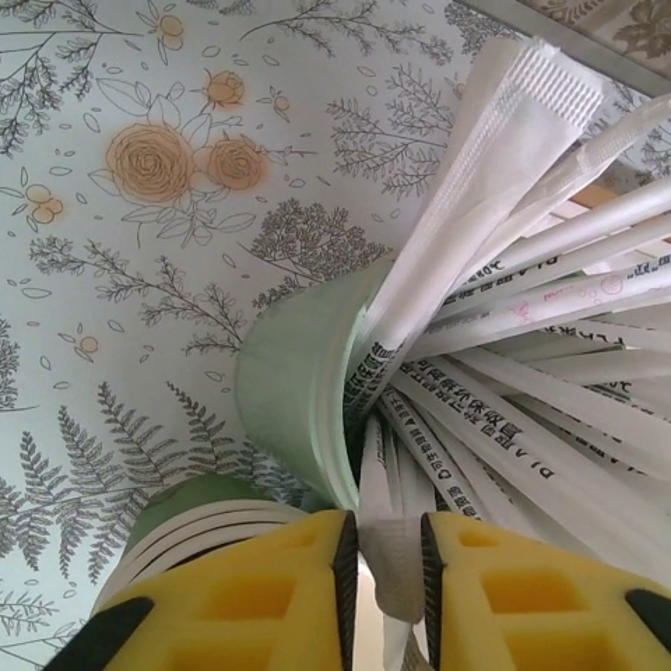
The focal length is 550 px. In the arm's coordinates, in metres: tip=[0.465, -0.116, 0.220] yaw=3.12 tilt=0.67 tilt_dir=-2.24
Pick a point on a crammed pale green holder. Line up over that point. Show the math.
Crammed pale green holder: at (294, 378)
Where the gripper would land: (216, 432)
Error right in the picture ~ 0.008 m
Error up in the picture ~ 0.026 m
Picture right, in the arm's axes = (cos(yaw), sin(yaw)) = (cos(3.12), sin(3.12)) = (-1.000, 0.022)
Picture up, in the arm's axes = (-sin(yaw), cos(yaw)) = (-0.022, -1.000)
Move = error right * picture right + error up * picture up = 0.008 * (-1.000, 0.022) + 0.026 * (-0.022, -1.000) = (-0.009, -0.026) m
New position = tip + move = (0.465, -0.116) + (-0.009, -0.026) = (0.456, -0.142) m
Distance to move = sqrt((-0.009)**2 + (-0.026)**2) = 0.028 m
Lined up already (within 0.02 m)? 0.028 >= 0.02, so no
